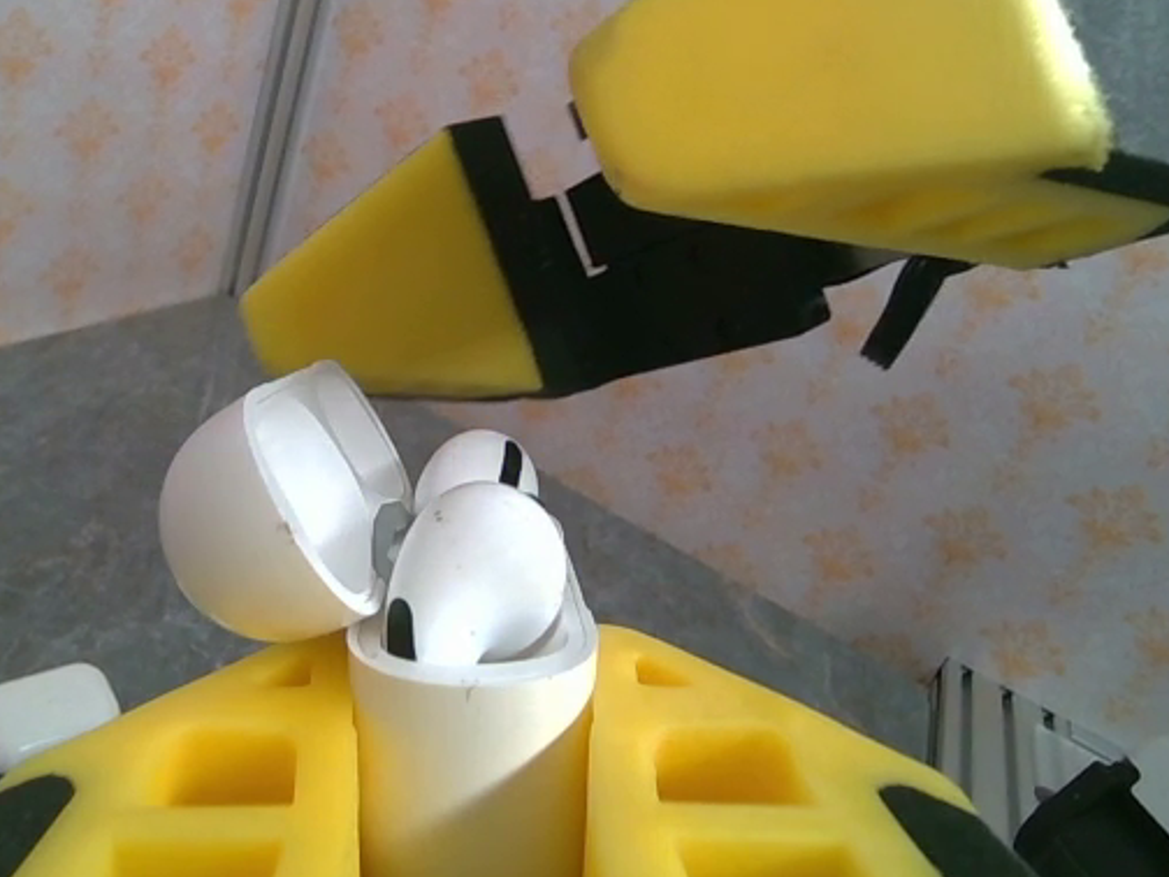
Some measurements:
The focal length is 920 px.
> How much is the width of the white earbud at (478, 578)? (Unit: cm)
1.4 centimeters
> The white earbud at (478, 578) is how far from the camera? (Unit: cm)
7.4 centimeters
